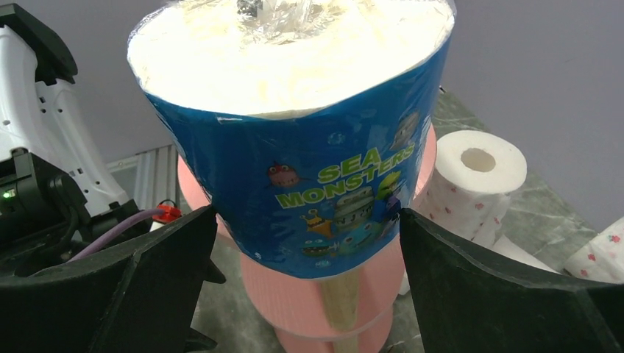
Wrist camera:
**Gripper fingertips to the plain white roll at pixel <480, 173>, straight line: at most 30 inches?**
yes

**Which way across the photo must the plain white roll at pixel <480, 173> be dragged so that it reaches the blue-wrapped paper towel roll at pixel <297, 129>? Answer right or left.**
left

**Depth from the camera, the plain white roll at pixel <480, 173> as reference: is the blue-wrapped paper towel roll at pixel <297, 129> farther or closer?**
closer

